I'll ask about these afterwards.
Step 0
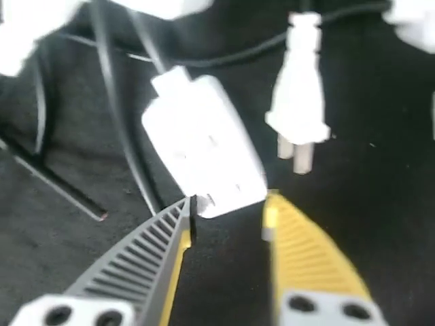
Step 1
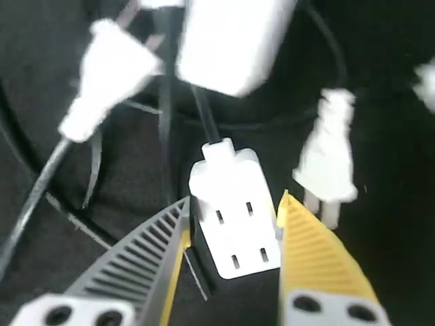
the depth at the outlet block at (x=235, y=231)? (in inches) That's 4.9in.
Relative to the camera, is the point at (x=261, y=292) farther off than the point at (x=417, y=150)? yep
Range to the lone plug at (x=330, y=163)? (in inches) Approximately 4.4in.
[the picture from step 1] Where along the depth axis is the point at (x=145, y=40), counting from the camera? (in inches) 4.3in.
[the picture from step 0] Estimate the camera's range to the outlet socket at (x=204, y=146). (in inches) Maybe 4.5in.
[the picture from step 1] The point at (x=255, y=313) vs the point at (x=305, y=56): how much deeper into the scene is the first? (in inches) By about 1.7in.
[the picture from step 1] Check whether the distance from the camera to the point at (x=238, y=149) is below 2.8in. nope
